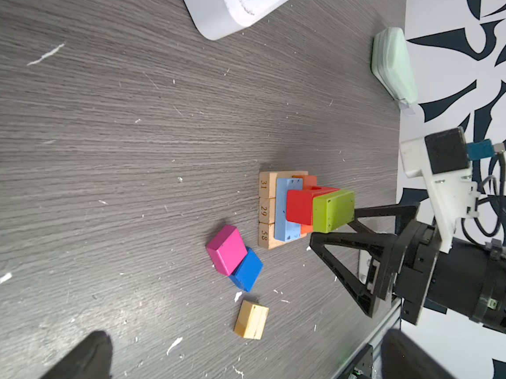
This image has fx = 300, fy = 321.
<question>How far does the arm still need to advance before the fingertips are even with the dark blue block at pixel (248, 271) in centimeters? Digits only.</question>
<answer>15.4</answer>
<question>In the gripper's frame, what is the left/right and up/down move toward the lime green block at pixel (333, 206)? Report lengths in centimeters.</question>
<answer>right: 9.0 and down: 5.8</answer>
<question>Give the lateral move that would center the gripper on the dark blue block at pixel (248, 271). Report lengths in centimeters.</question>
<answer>right: 1.0</answer>
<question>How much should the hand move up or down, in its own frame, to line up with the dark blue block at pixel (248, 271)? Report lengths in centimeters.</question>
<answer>down: 11.1</answer>
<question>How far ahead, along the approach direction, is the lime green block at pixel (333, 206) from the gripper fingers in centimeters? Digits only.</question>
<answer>17.6</answer>
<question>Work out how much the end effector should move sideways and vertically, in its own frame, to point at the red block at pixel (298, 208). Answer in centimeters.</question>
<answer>right: 6.0 and down: 6.7</answer>
